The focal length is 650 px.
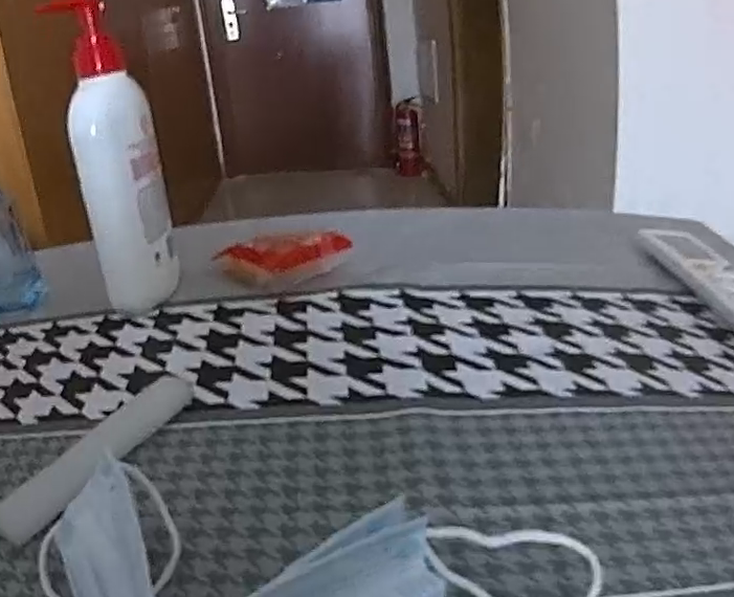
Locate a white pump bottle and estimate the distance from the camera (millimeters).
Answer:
(121, 185), 346 millimeters

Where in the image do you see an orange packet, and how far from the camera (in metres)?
[284, 257], 0.388 metres

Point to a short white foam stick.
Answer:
(90, 463)

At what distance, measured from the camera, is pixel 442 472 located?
23.6cm

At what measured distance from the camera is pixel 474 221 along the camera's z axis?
0.514m

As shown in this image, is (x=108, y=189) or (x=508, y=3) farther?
(x=508, y=3)

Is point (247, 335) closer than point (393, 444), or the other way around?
point (393, 444)

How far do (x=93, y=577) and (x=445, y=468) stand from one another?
0.135 m

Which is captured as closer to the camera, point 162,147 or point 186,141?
point 162,147

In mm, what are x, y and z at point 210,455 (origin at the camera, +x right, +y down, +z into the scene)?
(-63, 63, 248)

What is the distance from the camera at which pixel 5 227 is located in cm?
38.1

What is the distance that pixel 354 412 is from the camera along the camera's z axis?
0.274 metres

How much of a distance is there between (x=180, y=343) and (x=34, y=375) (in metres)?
0.084

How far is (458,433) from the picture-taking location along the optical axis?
0.853 feet

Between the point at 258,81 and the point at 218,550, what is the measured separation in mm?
3774

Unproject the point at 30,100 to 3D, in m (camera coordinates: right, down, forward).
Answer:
(-0.752, -0.523, 1.342)

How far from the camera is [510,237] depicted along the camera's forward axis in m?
0.480

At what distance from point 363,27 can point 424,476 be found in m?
3.750

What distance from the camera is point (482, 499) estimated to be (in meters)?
0.223

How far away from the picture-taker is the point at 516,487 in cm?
22.9
